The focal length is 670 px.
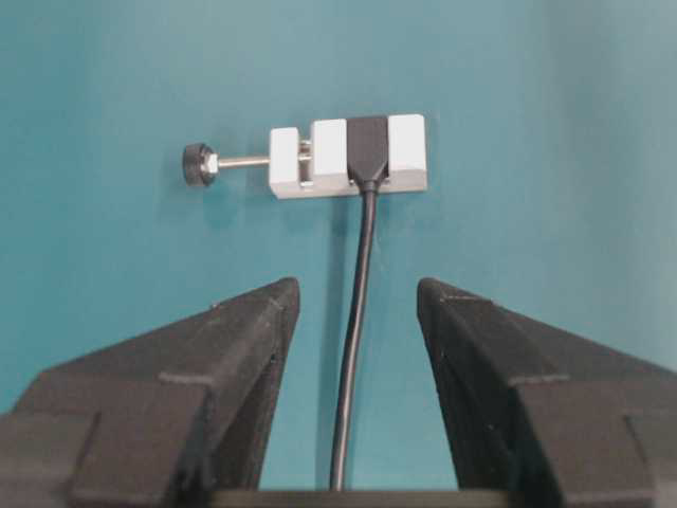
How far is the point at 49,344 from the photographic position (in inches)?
11.76

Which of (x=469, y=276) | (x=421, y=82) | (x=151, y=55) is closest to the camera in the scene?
(x=469, y=276)

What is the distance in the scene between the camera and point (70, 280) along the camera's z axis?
1.011 ft

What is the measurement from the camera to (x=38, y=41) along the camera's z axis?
0.360 m

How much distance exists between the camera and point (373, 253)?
11.49 inches

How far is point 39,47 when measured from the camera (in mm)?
358

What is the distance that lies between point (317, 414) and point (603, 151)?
0.167 m

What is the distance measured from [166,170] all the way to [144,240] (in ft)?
0.118

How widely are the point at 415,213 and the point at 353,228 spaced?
28 millimetres

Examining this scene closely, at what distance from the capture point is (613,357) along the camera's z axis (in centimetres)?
8.5

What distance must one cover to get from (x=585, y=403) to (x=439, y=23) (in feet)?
0.941

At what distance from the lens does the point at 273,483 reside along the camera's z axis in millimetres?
266

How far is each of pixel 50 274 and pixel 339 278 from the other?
0.135 m

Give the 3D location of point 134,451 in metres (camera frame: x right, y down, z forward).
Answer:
(-0.019, 0.019, 0.065)

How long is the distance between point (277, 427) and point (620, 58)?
22.5cm

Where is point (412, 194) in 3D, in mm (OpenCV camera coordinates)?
(38, -25, 299)

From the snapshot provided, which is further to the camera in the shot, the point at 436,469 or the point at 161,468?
the point at 436,469

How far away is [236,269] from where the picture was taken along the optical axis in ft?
0.979

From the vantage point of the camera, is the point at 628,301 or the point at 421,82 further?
the point at 421,82

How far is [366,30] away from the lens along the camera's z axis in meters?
0.333

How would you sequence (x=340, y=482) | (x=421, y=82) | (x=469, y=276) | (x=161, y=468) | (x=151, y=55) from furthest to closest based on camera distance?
(x=151, y=55)
(x=421, y=82)
(x=469, y=276)
(x=340, y=482)
(x=161, y=468)

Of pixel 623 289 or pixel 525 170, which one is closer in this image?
pixel 623 289

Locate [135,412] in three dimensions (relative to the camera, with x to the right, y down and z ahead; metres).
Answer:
(-0.020, 0.017, 0.071)
